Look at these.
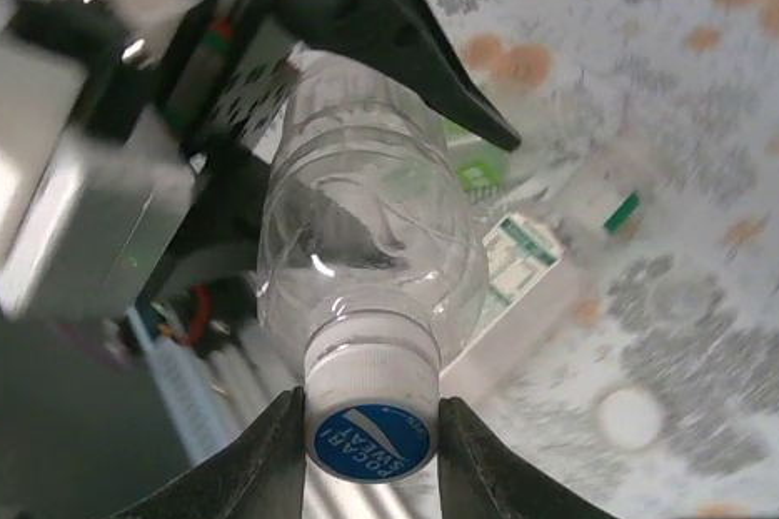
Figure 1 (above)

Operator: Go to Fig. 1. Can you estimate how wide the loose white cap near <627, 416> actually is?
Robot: 3.5 cm.
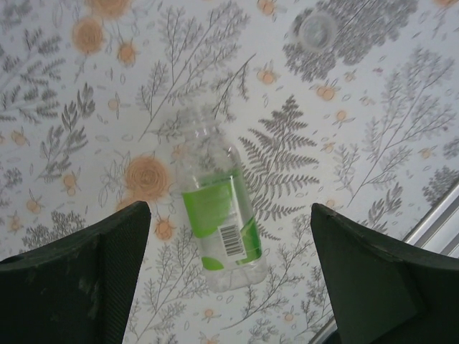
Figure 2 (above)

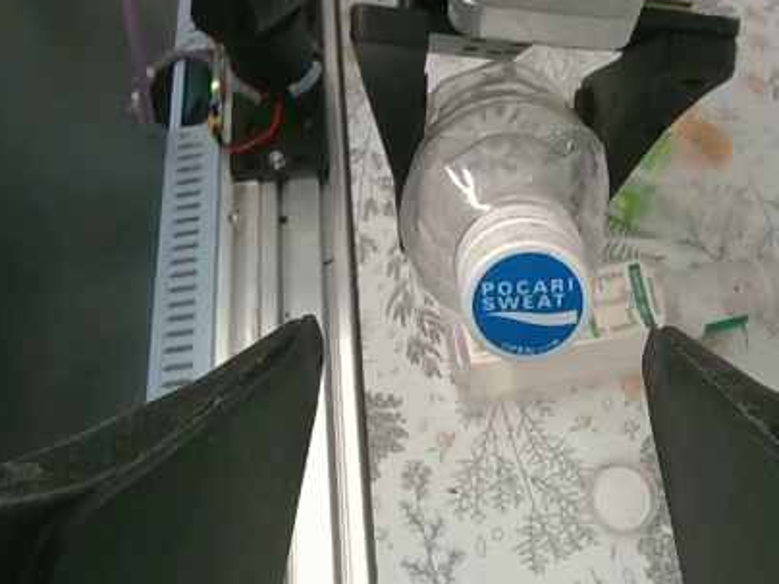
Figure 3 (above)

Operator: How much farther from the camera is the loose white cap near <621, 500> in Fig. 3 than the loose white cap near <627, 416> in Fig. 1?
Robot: 5.7 cm.
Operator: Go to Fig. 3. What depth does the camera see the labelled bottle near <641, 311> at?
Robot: 42.9 cm.
